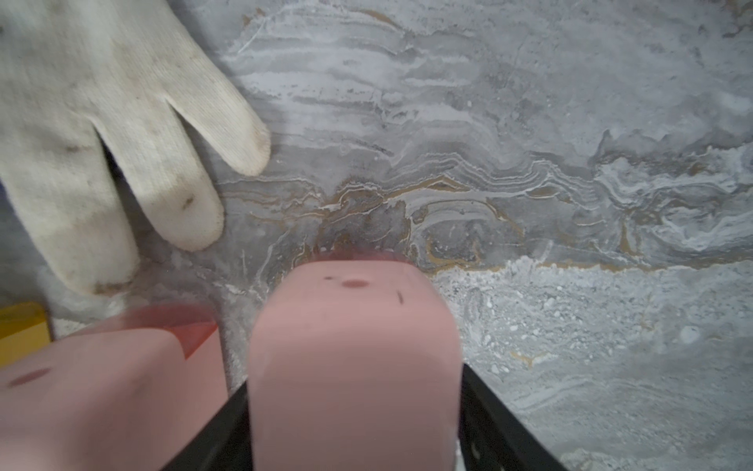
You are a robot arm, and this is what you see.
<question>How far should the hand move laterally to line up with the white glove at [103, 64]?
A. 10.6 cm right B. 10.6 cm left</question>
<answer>B.</answer>
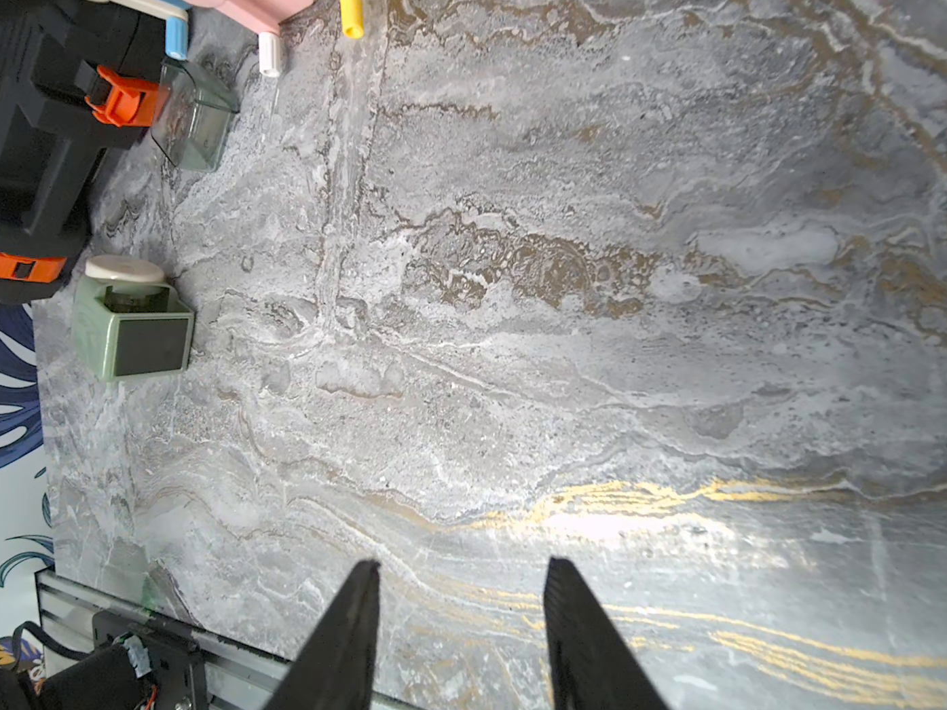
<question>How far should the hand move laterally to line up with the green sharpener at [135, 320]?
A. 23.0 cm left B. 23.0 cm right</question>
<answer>A.</answer>
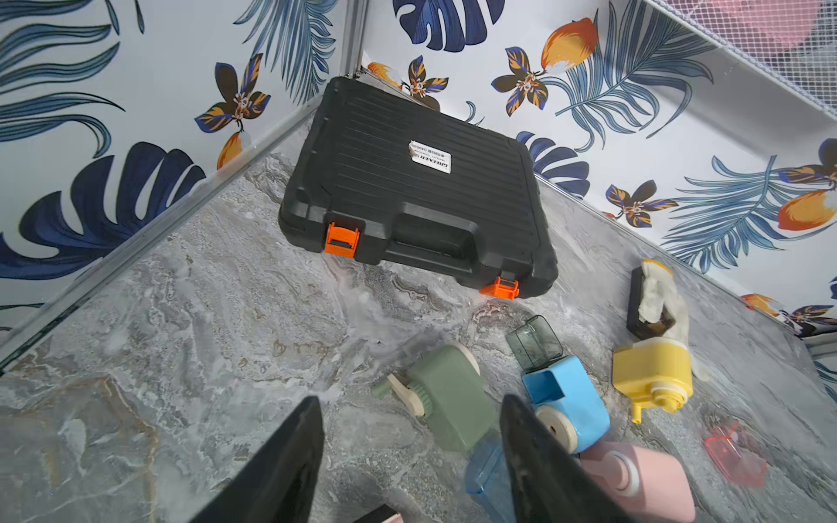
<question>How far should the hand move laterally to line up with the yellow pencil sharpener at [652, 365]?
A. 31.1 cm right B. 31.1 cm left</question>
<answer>A.</answer>
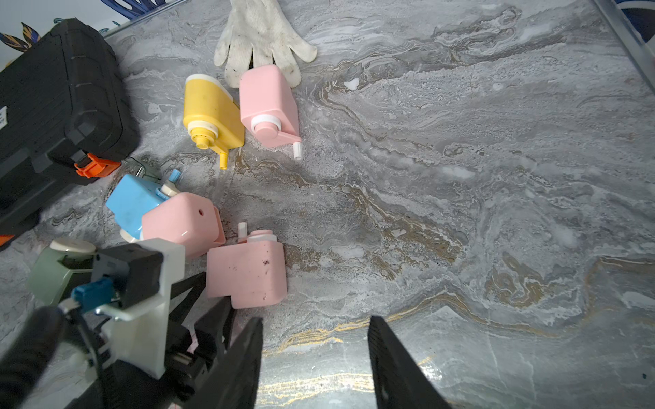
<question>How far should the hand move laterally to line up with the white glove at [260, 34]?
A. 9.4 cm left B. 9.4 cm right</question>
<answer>A.</answer>
